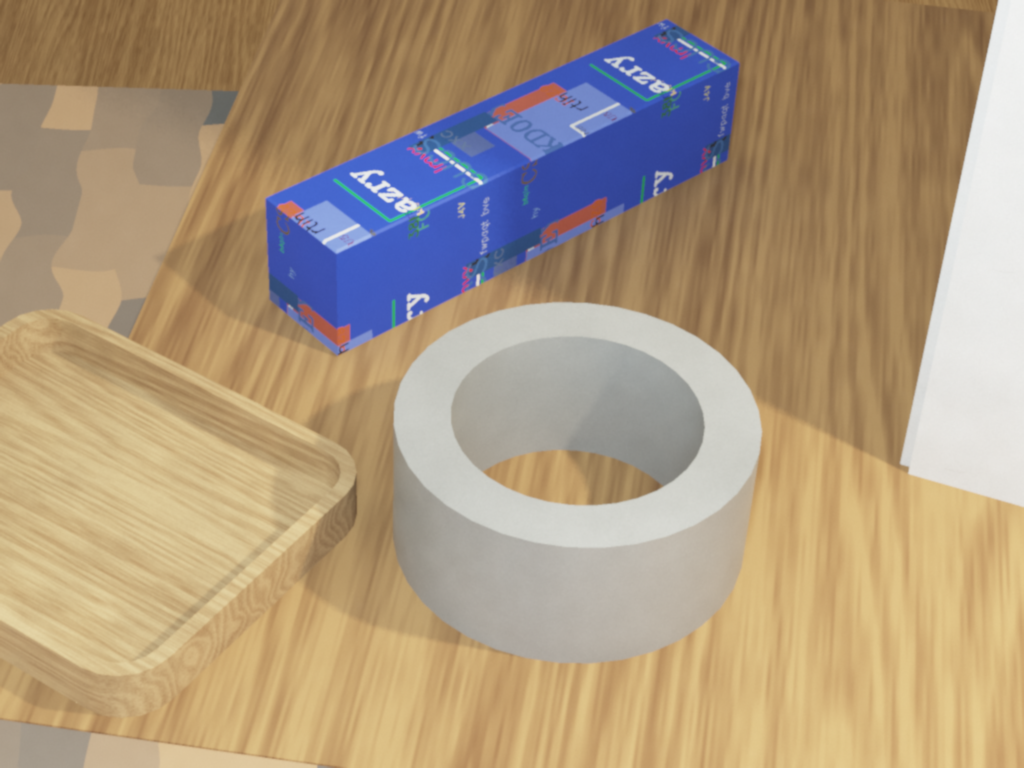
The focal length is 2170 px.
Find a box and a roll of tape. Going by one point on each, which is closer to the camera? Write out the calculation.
Box: pixel (497, 184), depth ≈ 74.9 cm
Roll of tape: pixel (563, 553), depth ≈ 60.9 cm
Depths: 60.9 < 74.9
Closer to the camera: roll of tape
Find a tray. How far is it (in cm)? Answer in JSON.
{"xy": [145, 513], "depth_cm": 67.5}
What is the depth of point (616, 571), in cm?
61.5
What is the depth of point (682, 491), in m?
0.626
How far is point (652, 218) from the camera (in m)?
0.808
